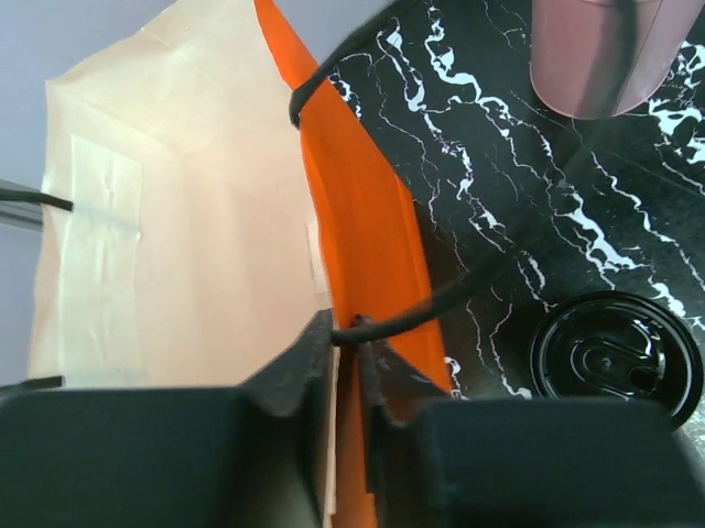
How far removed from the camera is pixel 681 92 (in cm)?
33.4

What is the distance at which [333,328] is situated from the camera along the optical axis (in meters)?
0.127

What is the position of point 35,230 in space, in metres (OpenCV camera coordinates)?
(-0.328, -0.039, 0.438)

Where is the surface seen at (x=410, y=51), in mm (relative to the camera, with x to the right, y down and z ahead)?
(56, -217, 427)

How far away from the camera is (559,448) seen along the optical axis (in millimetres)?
32

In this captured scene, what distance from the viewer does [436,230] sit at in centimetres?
39.0

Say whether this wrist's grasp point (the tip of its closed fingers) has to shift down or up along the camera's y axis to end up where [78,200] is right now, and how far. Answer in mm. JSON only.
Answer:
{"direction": "up", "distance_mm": 50}

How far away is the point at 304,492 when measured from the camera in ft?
0.216

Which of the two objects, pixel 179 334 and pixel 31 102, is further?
pixel 31 102

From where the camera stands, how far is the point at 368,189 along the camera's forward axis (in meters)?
0.216

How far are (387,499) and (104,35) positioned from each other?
0.402 m

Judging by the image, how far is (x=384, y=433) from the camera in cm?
6.3

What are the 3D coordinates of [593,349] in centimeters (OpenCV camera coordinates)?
(15.0, 5.1, 26.7)

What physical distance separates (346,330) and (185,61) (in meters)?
0.159

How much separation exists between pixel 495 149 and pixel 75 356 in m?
0.347

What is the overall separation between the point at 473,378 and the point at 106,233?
28.9cm

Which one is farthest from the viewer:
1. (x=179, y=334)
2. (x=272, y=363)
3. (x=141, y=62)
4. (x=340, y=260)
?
(x=179, y=334)

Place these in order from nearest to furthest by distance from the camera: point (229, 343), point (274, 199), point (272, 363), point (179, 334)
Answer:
point (272, 363), point (179, 334), point (229, 343), point (274, 199)

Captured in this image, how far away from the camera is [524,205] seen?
365 mm

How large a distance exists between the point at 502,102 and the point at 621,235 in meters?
0.154

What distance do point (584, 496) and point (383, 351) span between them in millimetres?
75

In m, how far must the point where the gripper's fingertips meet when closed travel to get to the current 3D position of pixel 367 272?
0.033

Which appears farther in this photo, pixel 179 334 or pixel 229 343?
pixel 229 343

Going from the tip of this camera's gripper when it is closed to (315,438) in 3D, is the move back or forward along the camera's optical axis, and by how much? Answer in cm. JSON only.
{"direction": "back", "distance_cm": 7.3}

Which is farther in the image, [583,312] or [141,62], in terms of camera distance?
[583,312]

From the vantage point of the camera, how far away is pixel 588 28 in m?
0.259

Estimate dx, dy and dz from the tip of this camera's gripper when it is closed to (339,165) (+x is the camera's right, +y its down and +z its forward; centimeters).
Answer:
(-0.4, -6.1, 2.8)
